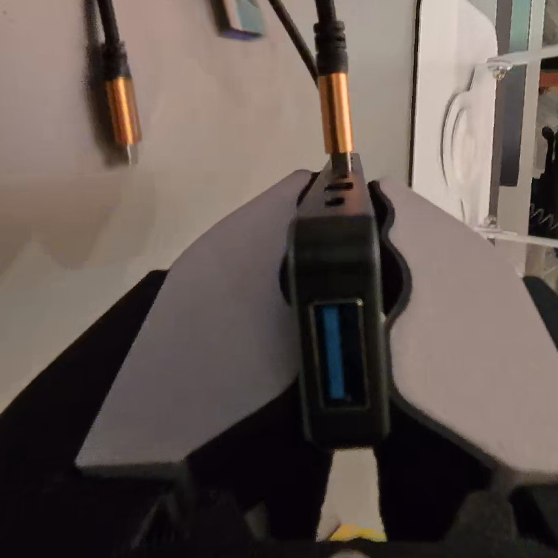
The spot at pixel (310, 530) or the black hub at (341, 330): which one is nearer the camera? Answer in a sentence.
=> Of the spot at pixel (310, 530) and the black hub at (341, 330), the lower depth value goes to the black hub at (341, 330).
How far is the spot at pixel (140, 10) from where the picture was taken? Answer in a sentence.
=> The spot at pixel (140, 10) sits 17.9cm from the camera.
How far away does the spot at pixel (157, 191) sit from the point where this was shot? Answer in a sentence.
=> The range from the camera to the spot at pixel (157, 191) is 19.7cm.
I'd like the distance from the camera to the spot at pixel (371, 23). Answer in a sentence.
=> The range from the camera to the spot at pixel (371, 23) is 28.9cm.
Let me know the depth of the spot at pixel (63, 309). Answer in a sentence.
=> From where the picture was taken, the spot at pixel (63, 309) is about 17.8cm away.
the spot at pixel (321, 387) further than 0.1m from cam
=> No.
